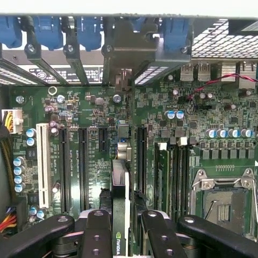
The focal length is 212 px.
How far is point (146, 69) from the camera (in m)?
0.134
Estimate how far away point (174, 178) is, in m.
0.230
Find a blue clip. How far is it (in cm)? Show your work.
Location: (48, 29)
Opposite edges: (36, 34), (61, 31)
Apparent span = √((61 − 36)² + (34 − 31)²) = 25 px
True span ≈ 1.2 cm
Depth = focal length × true span ÷ apparent span = 212 × 1.2 ÷ 25 = 10.2 cm
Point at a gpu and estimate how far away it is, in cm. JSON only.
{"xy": [121, 216], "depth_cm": 13.1}
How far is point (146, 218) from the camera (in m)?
0.101
